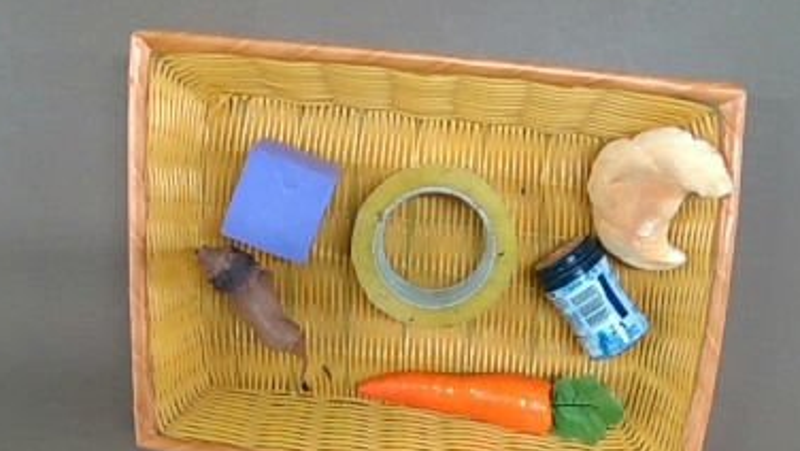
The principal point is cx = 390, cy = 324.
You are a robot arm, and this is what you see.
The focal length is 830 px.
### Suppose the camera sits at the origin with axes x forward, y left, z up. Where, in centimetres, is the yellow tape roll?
(57.1, -4.4, 1.3)

